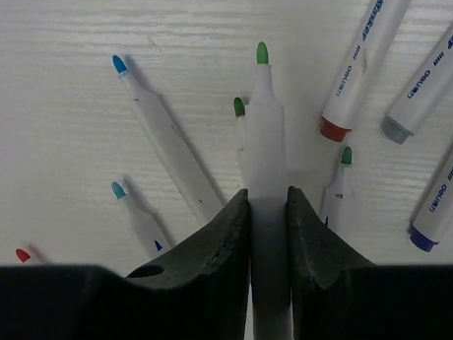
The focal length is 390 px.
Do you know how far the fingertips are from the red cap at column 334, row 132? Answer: I estimate 0.036 meters.
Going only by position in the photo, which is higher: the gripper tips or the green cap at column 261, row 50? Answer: The green cap at column 261, row 50 is higher in the photo.
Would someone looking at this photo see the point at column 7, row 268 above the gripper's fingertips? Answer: No.
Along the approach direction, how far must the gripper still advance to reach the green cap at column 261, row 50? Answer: Approx. 0.035 meters.
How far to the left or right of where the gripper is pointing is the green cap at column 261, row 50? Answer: About 0.003 meters left.
